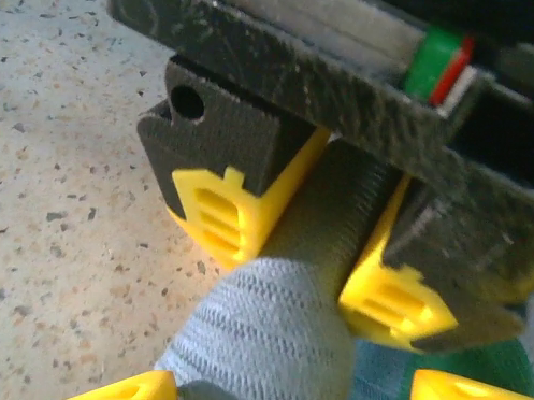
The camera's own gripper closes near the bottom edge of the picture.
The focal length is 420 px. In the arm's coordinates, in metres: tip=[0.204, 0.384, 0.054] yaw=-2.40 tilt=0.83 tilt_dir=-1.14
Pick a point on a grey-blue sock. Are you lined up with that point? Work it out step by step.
Grey-blue sock: at (265, 351)
Going straight down, the gripper lands at: (294, 392)
Gap right in the image ≈ -0.009 m
Gap up in the image ≈ 0.008 m
Image right, in the arm's axes = (cos(yaw), sin(yaw)) = (cos(-2.40), sin(-2.40)) = (-0.737, -0.675)
Image up, in the arm's axes = (-sin(yaw), cos(yaw)) = (0.675, -0.737)
Move = gap right * image right + gap up * image up = -0.009 * (-0.737, -0.675) + 0.008 * (0.675, -0.737) = (0.012, 0.000) m
Target = tip + move = (0.204, 0.384) + (0.012, 0.000) = (0.216, 0.384) m
Distance to move = sqrt(0.012^2 + 0.000^2) = 0.012 m
Lined up (within 0.02 m)? 0.012 < 0.02, so yes
